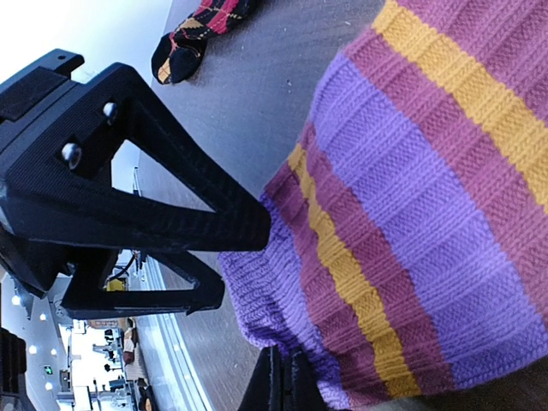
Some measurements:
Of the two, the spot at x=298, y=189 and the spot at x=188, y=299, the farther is the spot at x=188, y=299.
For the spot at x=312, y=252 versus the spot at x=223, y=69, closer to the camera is the spot at x=312, y=252.
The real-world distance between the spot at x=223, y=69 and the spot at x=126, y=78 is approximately 10 centimetres.
